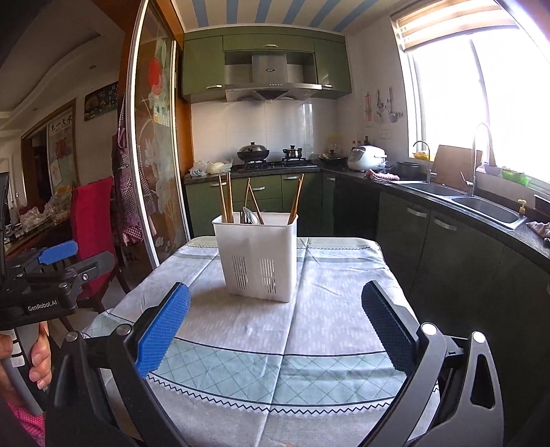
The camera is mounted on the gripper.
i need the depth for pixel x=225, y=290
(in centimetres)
42.3 cm
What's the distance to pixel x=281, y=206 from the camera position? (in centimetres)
197.3 cm
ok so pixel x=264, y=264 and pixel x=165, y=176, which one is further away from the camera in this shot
pixel x=165, y=176
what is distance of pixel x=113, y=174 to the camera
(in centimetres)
103.8 cm
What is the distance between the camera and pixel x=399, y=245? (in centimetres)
97.5 cm
